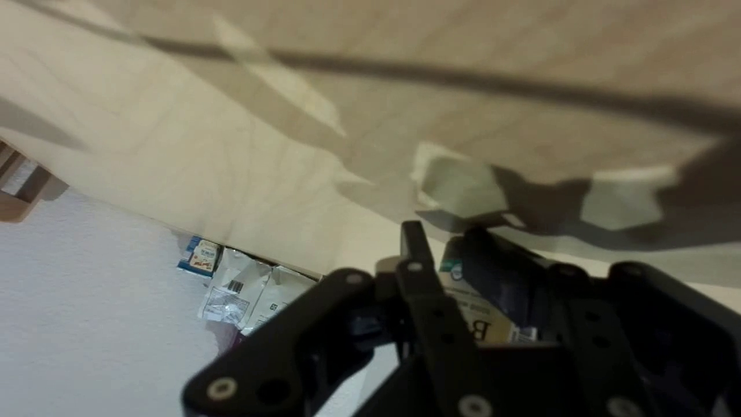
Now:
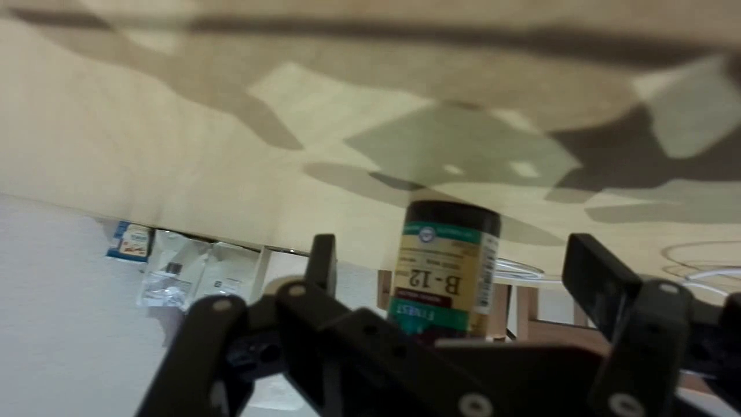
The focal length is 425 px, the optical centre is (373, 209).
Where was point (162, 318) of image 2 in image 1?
[218, 333]
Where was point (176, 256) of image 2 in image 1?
[238, 275]
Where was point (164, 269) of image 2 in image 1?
[227, 285]
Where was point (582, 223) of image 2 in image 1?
hidden
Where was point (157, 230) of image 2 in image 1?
[225, 248]
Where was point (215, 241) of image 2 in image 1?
[276, 264]
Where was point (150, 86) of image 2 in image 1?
[294, 143]
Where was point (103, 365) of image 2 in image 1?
[159, 370]
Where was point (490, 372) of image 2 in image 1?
on the gripper
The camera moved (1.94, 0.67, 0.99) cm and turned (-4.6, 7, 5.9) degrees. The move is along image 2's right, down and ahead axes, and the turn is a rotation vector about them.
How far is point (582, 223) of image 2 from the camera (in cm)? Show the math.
Same point in image 1: hidden, so can't triangulate
Depth by eye ≈ 20.0 cm
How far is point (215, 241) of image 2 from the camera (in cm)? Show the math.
Same point in image 1: (276, 264)
Lens distortion: small
Corrected for the turn = (276, 264) rotated by (4.6, -7, -5.9) degrees = (225, 244)
Disparity in x = 225 − 215 = 10 px
Pixels from centre = 225 − 373 = -148 px
Depth = (focal length × move right − pixels from centre × move ahead) / disparity = (425 × 1.94 − (-148) × 0.99) / 10 = (824.5 − (-146.52)) / 10 = 971.02 / 10 = 97.1 cm
